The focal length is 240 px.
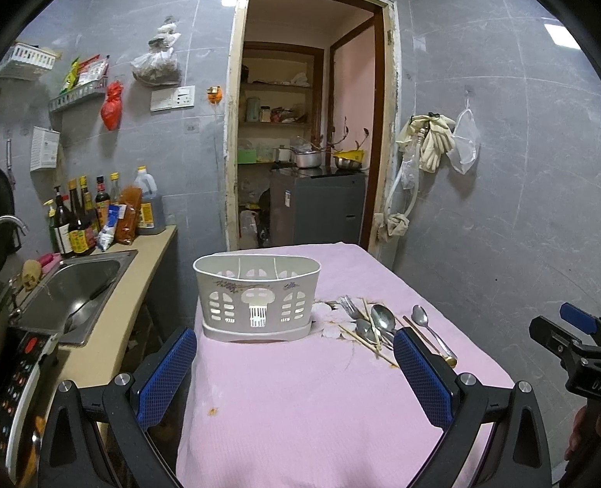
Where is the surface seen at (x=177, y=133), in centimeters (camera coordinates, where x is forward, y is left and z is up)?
(73.1, 44.8, 41.9)

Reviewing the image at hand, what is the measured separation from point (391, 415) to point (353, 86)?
1901mm

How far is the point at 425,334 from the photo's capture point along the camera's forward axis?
37.7cm

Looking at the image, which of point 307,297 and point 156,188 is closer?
point 307,297

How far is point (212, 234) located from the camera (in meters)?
0.927

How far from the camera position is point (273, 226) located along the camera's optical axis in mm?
1781

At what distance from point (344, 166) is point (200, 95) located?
1043 millimetres

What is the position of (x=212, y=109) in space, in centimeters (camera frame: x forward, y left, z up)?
(74.1, 32.0, 50.7)

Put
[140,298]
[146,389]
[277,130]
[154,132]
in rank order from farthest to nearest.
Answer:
1. [277,130]
2. [154,132]
3. [140,298]
4. [146,389]

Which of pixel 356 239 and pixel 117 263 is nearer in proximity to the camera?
pixel 117 263

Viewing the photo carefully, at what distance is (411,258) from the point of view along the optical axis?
1105 millimetres

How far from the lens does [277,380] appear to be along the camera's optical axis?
0.293 metres

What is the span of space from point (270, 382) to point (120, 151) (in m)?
0.936

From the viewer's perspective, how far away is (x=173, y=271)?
91.9cm

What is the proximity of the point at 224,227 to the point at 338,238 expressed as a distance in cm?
83.5

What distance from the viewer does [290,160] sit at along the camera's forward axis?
2082 mm

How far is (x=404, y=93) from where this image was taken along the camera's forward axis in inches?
35.33

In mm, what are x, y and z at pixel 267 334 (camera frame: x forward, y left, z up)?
(354, 53, -142)

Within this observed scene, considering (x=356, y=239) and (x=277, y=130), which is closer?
(x=356, y=239)

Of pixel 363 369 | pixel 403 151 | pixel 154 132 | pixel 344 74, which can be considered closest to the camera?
pixel 363 369

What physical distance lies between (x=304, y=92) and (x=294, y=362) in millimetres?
2362

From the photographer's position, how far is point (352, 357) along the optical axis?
33.8cm

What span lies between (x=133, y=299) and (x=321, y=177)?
1.188 metres
